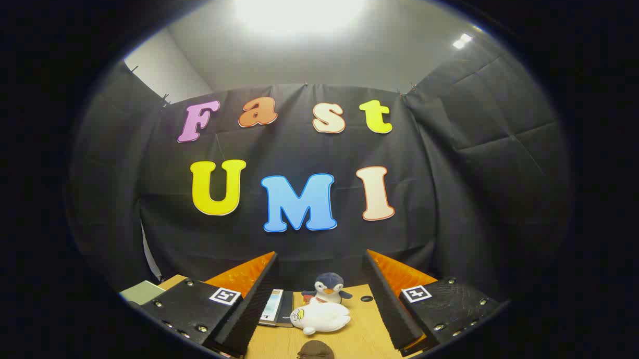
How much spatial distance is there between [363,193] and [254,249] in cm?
63.2

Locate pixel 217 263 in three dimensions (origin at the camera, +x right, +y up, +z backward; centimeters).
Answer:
(-54.7, -50.2, -68.2)

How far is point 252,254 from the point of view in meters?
0.725

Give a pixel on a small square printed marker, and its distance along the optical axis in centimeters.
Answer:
(225,295), 5.8 centimeters

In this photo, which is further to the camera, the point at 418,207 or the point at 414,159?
the point at 414,159

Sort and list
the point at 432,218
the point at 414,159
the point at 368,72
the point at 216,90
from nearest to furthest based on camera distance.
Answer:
the point at 432,218
the point at 414,159
the point at 368,72
the point at 216,90

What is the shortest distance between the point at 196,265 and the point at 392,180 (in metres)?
1.221

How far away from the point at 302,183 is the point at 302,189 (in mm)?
33

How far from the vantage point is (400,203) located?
0.807 m

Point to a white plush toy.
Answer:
[321, 318]

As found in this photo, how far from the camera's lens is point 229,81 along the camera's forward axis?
2071 mm

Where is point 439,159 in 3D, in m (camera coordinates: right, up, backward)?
(0.650, 0.130, -0.762)

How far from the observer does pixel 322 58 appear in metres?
1.711

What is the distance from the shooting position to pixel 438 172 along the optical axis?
752mm

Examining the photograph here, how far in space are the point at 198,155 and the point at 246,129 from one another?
344mm

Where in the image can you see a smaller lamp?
[461, 43]

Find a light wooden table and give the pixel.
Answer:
(358,342)

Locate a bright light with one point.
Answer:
(301, 8)

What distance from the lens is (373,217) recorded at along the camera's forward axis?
785 mm

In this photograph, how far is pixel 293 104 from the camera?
38.32 inches

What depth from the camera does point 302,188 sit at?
0.826 m

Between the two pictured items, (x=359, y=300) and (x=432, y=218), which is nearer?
(x=359, y=300)
